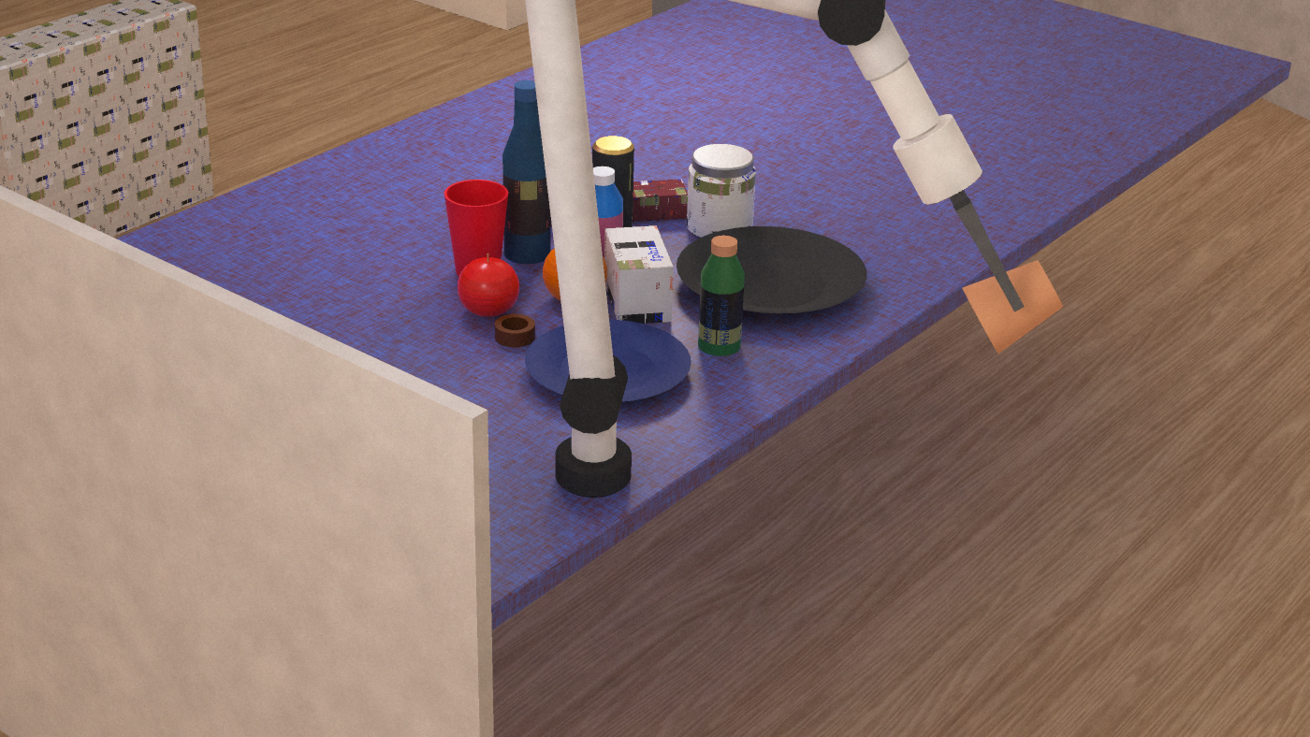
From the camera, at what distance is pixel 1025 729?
269.5cm

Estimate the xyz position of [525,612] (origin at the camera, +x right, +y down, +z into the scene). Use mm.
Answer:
(-189, 355, 2891)

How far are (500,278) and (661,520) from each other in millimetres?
845

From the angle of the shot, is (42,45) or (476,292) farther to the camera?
(42,45)

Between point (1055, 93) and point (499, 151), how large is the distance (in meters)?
0.880

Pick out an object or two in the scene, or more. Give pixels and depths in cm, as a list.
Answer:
- cup [1001,310]: 190.0 cm
- bottle [526,182]: 246.1 cm

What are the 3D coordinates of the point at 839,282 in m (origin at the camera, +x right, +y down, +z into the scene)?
(0.230, -0.107, 2.474)

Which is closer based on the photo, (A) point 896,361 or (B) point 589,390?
(B) point 589,390

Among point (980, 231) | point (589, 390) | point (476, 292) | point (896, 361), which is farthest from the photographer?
point (896, 361)

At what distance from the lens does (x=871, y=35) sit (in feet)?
5.989

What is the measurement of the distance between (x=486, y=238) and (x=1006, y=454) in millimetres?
1207

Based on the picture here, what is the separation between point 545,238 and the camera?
251.5cm

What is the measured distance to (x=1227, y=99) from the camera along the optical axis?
3060 mm

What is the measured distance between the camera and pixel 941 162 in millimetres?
1858

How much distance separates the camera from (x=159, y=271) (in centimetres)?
198.1

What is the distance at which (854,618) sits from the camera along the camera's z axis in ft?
9.508

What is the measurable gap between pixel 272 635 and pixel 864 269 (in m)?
0.864

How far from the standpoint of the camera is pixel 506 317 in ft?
7.727
